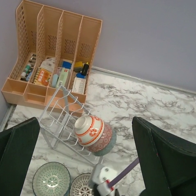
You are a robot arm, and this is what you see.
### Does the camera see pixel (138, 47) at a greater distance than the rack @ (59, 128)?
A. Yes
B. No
A

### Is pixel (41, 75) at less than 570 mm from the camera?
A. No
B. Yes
A

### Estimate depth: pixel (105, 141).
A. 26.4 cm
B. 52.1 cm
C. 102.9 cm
B

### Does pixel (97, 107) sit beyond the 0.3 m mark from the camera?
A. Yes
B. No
A

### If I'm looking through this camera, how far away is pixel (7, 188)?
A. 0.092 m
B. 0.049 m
A

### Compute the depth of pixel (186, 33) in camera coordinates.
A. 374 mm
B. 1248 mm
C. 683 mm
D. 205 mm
C

